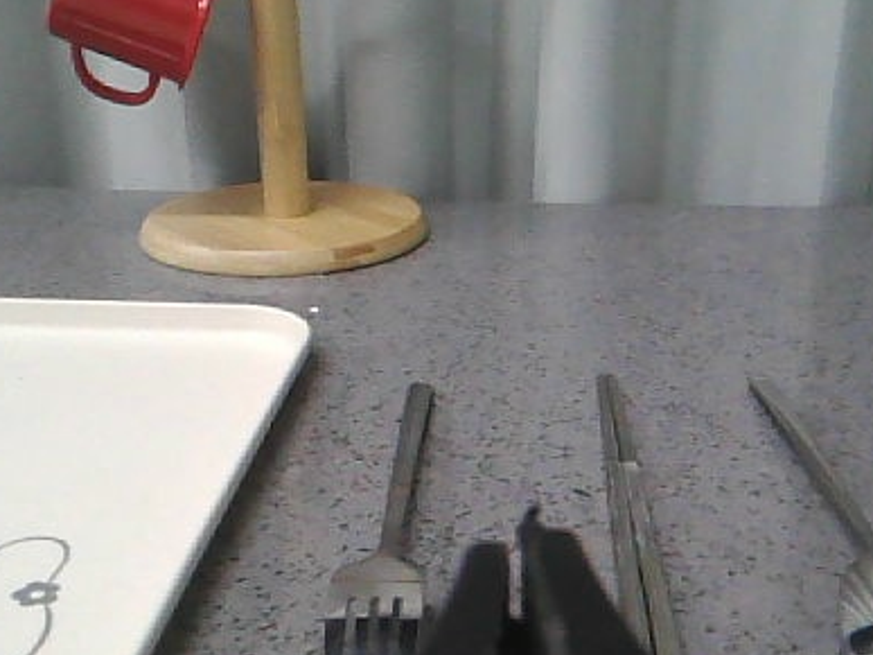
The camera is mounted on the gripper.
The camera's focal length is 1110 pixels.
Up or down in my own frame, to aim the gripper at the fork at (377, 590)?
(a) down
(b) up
(a) down
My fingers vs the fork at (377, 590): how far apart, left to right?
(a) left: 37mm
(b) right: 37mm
(a) left: 37mm
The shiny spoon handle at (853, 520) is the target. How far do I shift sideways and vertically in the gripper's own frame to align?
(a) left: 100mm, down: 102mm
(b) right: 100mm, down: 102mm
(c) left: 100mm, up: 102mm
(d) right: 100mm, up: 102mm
(b) right: 100mm, down: 102mm
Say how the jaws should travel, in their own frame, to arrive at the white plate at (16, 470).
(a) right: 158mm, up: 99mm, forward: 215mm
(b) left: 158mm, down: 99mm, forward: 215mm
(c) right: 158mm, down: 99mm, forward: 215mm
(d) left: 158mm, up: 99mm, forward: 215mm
(b) left: 158mm, down: 99mm, forward: 215mm
